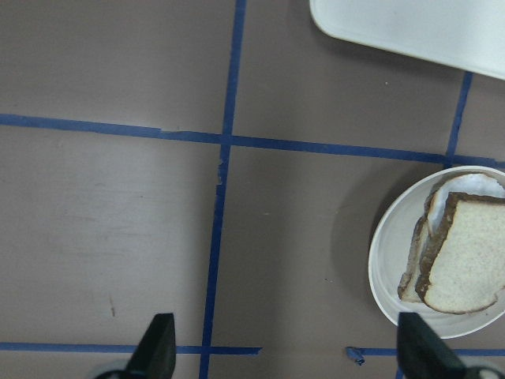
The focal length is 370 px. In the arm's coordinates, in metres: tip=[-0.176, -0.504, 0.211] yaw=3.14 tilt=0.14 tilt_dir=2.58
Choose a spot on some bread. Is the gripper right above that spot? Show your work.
Bread: at (461, 278)
Where the gripper would land: (242, 206)
Offset right in the image ≈ 0.227 m
Offset up in the image ≈ -0.080 m
Image right, in the arm's axes = (cos(yaw), sin(yaw)) = (cos(3.14), sin(3.14)) = (-1.000, 0.002)
Image up, in the arm's axes = (-sin(yaw), cos(yaw)) = (-0.002, -1.000)
Move = offset right * image right + offset up * image up = 0.227 * (-1.000, 0.002) + (-0.080) * (-0.002, -1.000) = (-0.227, 0.080) m
Goal = tip + move = (-0.176, -0.504) + (-0.227, 0.080) = (-0.403, -0.424) m
Distance to move = sqrt((-0.227)^2 + 0.080^2) = 0.241 m
Lined up (within 0.02 m)? 0.241 >= 0.02, so no
